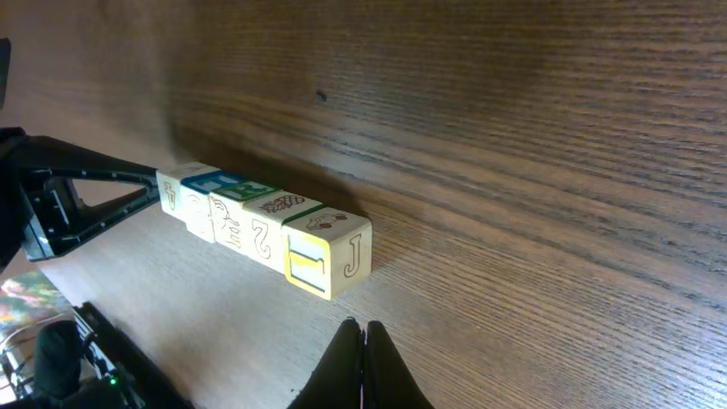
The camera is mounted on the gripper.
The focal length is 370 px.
Am I right that the block seen at [329, 236] is wider than 0.64 in? Answer in JSON.
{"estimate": true}
